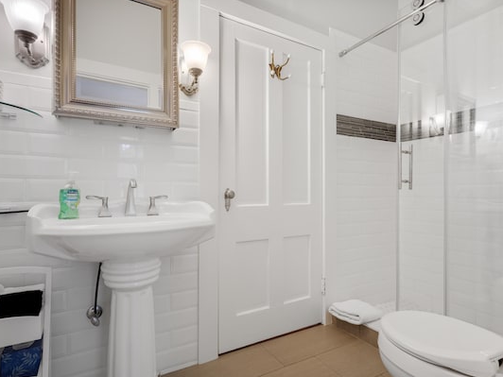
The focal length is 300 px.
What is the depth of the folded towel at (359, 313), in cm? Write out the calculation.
Edge pixels: (331, 304), (379, 319)
True span ≈ 34.0 cm
Span in pixels = √((379 − 331)² + (319 − 304)²) = 50 px
Distance = focal length × true span ÷ span in pixels = 300 × 34.0 ÷ 50 = 204.0 cm
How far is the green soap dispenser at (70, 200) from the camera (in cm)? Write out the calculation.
Edge pixels: (69, 180), (69, 219)
True span ≈ 16.0 cm
Span in pixels = 219 − 180 = 39 px
Distance = focal length × true span ÷ span in pixels = 300 × 16.0 ÷ 39 = 123.1 cm
